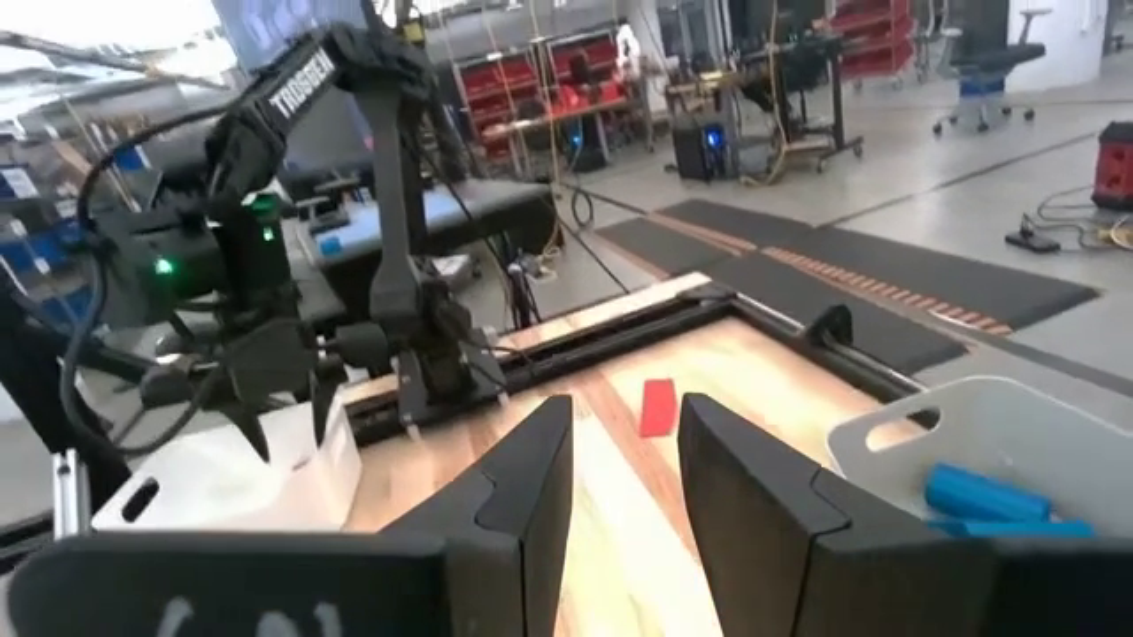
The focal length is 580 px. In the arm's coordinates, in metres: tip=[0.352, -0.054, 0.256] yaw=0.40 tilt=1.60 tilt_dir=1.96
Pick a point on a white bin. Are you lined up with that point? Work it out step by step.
White bin: at (1009, 434)
Spot straight below the gripper: below the image
Offset right in the image ≈ 0.238 m
Offset up in the image ≈ 0.238 m
Image right, in the arm's axes = (cos(yaw), sin(yaw)) = (cos(0.40), sin(0.40)) = (0.921, 0.389)
Image up, in the arm's axes = (-sin(yaw), cos(yaw)) = (-0.389, 0.921)
Move = offset right * image right + offset up * image up = 0.238 * (0.921, 0.389) + 0.238 * (-0.389, 0.921) = (0.127, 0.312) m
New position = tip + move = (0.352, -0.054) + (0.127, 0.312) = (0.479, 0.258) m
Length of the move = sqrt(0.127^2 + 0.312^2) = 0.337 m
Lined up (within 0.02 m)? 0.337 >= 0.02, so no
